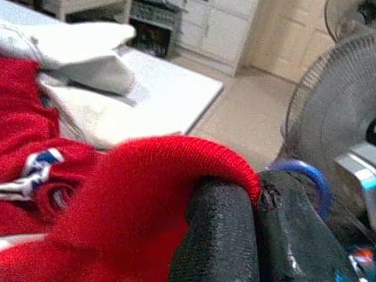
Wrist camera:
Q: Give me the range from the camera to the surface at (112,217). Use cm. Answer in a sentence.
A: Relative to the camera, the surface at (112,217) sits at a depth of 10.0 centimetres.
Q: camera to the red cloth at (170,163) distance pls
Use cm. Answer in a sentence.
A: In this image, the depth of the red cloth at (170,163) is roughly 8.4 centimetres.
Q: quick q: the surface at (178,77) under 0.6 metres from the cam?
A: No.
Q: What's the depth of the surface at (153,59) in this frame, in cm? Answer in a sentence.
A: The depth of the surface at (153,59) is 86.1 centimetres.
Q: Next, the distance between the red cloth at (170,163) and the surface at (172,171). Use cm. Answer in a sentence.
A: The red cloth at (170,163) and the surface at (172,171) sit about 0.2 centimetres from each other.
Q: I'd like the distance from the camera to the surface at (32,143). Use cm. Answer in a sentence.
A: The surface at (32,143) sits 43.7 centimetres from the camera.
